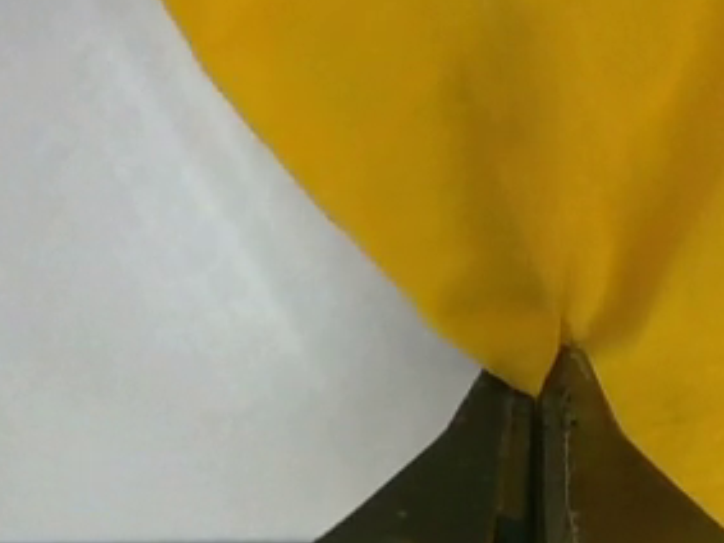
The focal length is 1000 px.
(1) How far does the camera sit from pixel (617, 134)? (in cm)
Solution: 12.3 centimeters.
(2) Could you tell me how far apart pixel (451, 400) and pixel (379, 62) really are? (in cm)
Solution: 5.3 centimeters.
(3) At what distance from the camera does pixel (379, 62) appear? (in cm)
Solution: 12.7 centimeters.
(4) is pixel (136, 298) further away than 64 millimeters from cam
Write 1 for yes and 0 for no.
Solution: 1
